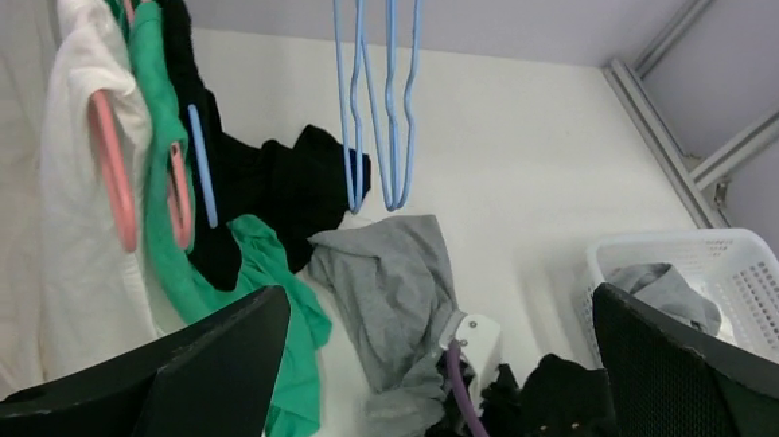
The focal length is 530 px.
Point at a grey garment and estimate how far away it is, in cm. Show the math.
Location: (659, 285)
Edge pixels: (627, 266), (720, 318)
Span in the image = sqrt((720 - 627)^2 + (318 - 266)^2) = 107 px
Physical span: about 14.0 cm
Distance from the camera = focal length * physical span / span in the image = 530 * 14.0 / 107 = 69.3 cm
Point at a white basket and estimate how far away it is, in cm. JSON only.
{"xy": [728, 265], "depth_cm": 80.5}
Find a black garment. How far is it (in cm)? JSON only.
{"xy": [292, 187], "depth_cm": 62.0}
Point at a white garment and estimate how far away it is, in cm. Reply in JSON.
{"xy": [97, 315], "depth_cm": 31.0}
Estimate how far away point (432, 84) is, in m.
0.863
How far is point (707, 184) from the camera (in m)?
0.894
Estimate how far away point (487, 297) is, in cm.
67.8
